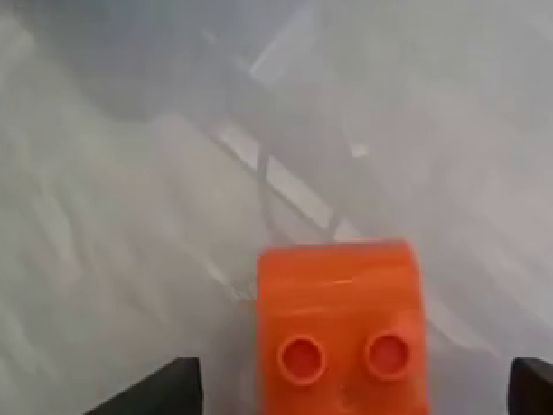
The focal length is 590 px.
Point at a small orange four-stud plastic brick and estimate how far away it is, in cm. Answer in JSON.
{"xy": [340, 295], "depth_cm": 11.3}
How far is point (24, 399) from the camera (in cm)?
13.3
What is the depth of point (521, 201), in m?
0.132
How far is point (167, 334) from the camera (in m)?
0.133
